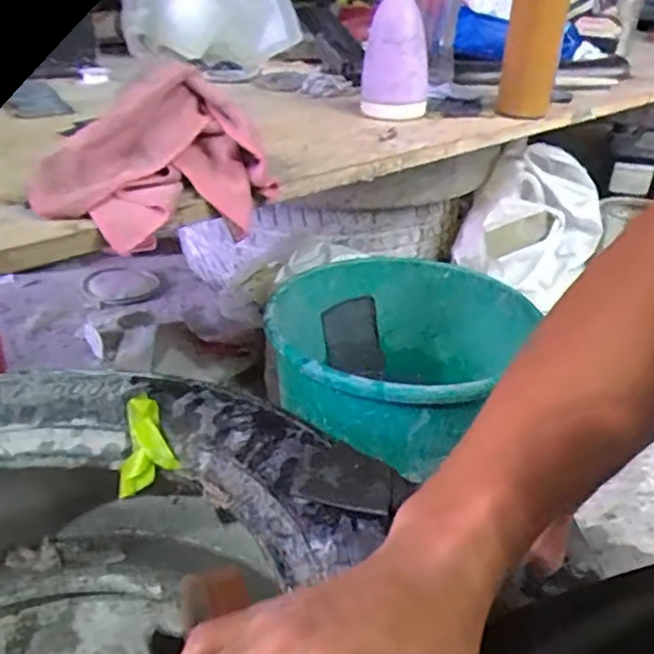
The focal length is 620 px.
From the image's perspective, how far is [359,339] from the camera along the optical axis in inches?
30.22

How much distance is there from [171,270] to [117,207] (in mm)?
860

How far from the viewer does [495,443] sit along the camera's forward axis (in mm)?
307

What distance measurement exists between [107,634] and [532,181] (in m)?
0.922

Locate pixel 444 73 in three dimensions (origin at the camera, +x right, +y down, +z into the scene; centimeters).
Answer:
(17.9, -38.5, 94.7)

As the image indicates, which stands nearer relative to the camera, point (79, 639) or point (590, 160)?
point (79, 639)

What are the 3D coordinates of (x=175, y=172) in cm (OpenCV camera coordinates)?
(-12.7, -12.9, 52.0)

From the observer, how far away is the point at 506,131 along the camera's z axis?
2.611ft

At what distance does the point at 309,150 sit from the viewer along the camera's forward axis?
0.663 metres

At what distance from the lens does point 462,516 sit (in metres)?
0.282

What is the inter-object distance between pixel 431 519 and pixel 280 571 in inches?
6.44

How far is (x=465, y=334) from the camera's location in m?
0.749

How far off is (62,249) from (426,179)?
0.684 metres

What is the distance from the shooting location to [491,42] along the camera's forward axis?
1039mm

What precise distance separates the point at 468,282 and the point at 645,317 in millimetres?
416

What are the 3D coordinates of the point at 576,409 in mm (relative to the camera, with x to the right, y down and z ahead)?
(119, 40, 298)

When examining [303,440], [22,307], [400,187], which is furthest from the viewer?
[22,307]

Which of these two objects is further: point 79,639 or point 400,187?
point 400,187

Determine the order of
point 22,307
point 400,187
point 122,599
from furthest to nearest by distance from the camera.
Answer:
point 22,307
point 400,187
point 122,599

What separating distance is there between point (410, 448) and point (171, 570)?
28.5 cm

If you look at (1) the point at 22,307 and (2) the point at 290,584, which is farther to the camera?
(1) the point at 22,307

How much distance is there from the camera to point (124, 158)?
527 mm

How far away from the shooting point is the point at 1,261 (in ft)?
1.447
